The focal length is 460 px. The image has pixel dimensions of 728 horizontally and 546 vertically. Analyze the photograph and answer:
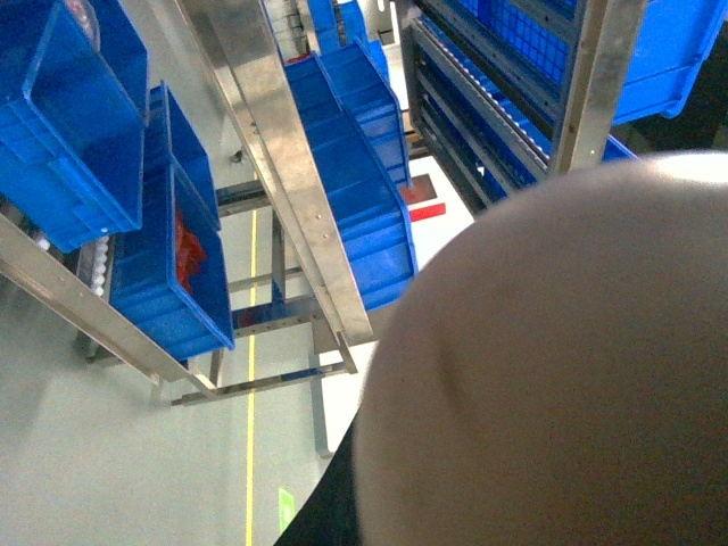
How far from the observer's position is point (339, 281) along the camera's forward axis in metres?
1.093

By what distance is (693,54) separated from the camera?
84.6 centimetres

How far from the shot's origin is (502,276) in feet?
0.264

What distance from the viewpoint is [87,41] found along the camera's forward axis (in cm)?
105.5

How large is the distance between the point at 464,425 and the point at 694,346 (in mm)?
35

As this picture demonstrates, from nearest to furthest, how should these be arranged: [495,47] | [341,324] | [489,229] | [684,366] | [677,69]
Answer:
[684,366] → [489,229] → [677,69] → [495,47] → [341,324]

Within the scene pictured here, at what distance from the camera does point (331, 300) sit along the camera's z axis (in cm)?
115.6

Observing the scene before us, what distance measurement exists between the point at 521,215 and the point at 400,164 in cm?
149.2

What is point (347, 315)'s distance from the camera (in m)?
1.213

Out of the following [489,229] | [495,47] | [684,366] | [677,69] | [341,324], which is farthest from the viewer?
[341,324]

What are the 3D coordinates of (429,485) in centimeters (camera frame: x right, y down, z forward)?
(0.9, 3.4, 7.6)

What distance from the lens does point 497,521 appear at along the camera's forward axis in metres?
0.067

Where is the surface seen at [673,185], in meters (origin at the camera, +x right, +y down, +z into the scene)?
(0.051, -0.017, 0.078)

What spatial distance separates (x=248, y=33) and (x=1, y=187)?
56.5 centimetres

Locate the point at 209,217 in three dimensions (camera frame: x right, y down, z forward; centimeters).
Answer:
(-56.3, -22.8, 157.0)

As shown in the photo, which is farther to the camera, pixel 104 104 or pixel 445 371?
pixel 104 104

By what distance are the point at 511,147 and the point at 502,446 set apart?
3.896 feet

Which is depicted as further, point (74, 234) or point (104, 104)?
point (104, 104)

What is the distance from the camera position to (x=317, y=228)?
0.942 m

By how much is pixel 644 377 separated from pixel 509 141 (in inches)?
46.93

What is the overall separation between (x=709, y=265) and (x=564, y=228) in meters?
0.022

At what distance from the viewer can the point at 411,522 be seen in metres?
0.078

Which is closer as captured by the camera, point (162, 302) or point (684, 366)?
point (684, 366)
